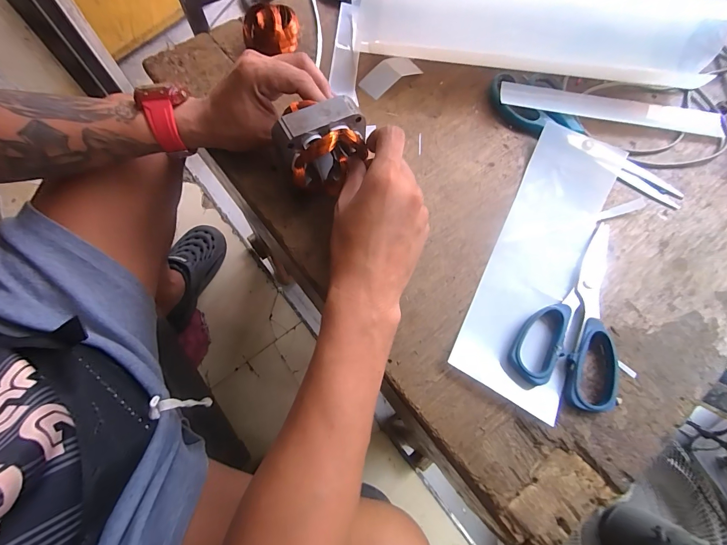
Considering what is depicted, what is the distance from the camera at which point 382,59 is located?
16.06 inches

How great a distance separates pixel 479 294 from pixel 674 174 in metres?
0.27

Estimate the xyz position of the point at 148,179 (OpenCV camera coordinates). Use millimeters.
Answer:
(-253, -109, 396)

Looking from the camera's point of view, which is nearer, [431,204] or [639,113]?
[431,204]

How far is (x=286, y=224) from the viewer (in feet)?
1.09

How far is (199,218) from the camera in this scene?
0.90 meters

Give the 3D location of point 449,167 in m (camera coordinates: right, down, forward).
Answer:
(0.093, -0.113, 0.361)

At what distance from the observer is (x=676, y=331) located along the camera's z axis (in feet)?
0.99

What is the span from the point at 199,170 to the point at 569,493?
1219mm

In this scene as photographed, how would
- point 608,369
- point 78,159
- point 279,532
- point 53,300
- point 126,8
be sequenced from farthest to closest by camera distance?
1. point 126,8
2. point 53,300
3. point 78,159
4. point 608,369
5. point 279,532

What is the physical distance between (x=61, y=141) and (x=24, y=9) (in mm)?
763

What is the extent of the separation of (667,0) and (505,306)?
35.7 cm

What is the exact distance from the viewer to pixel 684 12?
0.34 meters

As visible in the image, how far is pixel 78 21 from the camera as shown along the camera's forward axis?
31.76 inches

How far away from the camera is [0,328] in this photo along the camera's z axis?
35.3cm

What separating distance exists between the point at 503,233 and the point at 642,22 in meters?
0.27

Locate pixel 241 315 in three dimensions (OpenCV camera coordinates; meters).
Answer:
(-0.287, 0.101, 0.791)

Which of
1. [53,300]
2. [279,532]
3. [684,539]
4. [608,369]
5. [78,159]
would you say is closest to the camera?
[279,532]

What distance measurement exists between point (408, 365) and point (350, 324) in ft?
0.27

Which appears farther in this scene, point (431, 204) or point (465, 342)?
point (431, 204)

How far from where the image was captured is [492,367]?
0.920ft

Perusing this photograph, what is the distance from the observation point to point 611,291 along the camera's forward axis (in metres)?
0.32

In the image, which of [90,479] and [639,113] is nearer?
[90,479]
